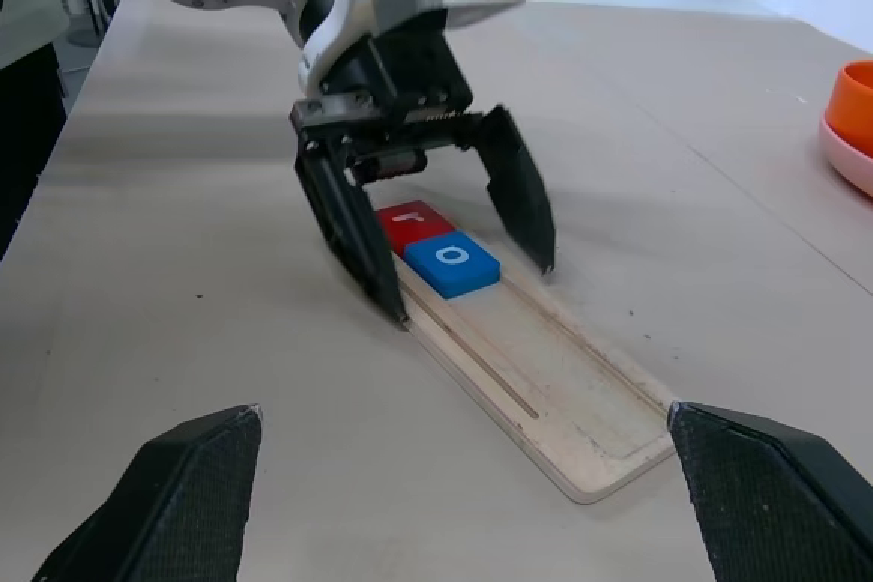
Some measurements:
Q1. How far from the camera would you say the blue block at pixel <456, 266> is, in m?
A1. 0.244m.

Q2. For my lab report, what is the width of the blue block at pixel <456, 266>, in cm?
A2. 3.3cm.

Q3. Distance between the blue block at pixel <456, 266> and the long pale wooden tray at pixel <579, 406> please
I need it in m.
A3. 0.078m.

